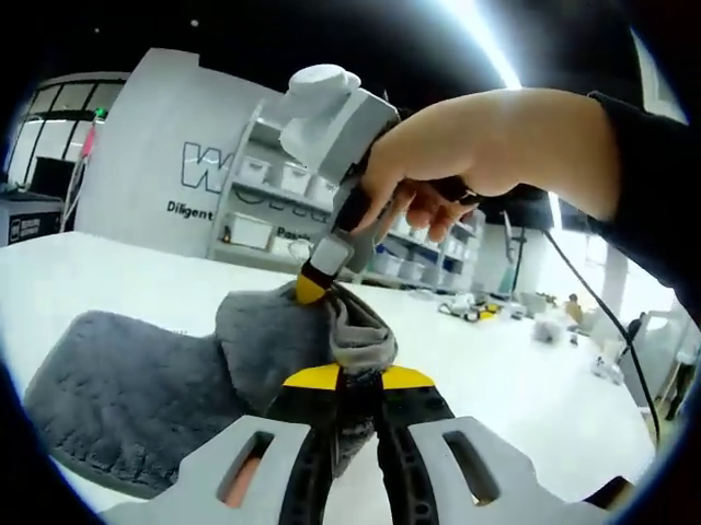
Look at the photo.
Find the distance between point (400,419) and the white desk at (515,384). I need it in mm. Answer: ~378 millimetres
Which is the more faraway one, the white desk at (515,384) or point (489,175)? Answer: the white desk at (515,384)
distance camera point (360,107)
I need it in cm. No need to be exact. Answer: ~11 centimetres
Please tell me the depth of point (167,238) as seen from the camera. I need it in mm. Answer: ~1779 millimetres
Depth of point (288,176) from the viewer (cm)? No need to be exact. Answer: ~184 centimetres
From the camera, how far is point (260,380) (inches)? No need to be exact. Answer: ~6 inches
